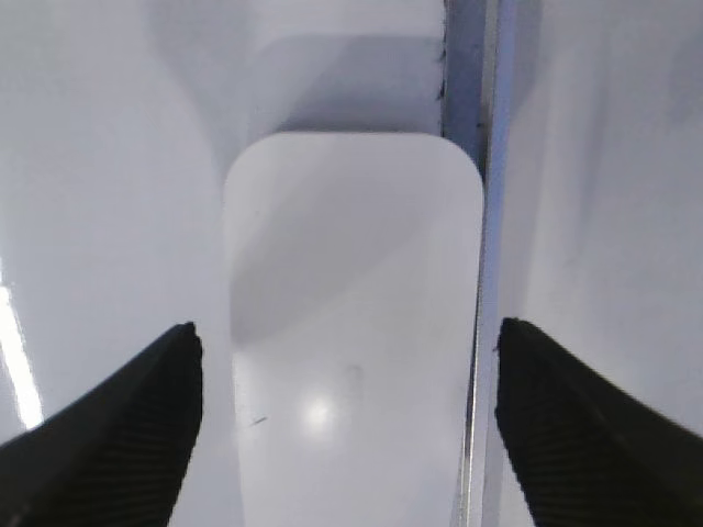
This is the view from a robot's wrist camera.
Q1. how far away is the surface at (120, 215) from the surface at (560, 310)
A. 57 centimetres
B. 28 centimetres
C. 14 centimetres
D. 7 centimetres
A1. C. 14 centimetres

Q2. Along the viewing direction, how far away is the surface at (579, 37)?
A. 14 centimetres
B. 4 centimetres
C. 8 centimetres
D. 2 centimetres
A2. A. 14 centimetres

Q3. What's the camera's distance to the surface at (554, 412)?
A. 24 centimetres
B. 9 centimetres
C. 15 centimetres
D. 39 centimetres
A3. B. 9 centimetres

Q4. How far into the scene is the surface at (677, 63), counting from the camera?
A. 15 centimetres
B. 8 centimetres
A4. A. 15 centimetres

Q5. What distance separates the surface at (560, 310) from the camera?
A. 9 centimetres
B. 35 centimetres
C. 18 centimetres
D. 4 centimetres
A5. C. 18 centimetres

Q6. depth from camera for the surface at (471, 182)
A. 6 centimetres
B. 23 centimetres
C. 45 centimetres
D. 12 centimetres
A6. D. 12 centimetres

